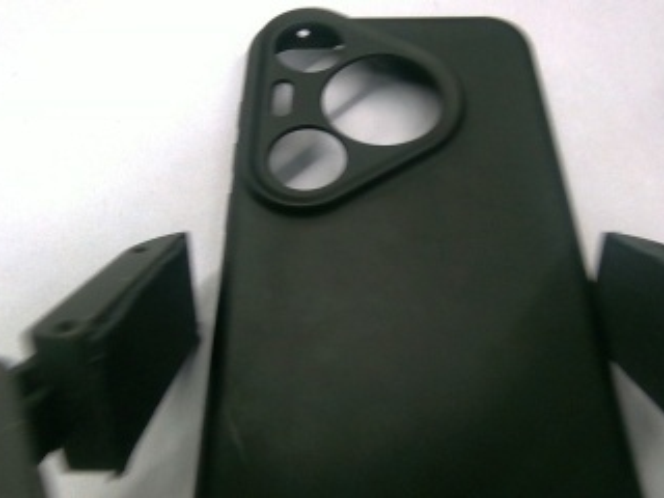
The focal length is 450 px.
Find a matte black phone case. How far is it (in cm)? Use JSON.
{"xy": [409, 378], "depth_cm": 8.3}
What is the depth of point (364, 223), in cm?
9.7
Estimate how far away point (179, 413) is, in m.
0.090
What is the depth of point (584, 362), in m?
0.083
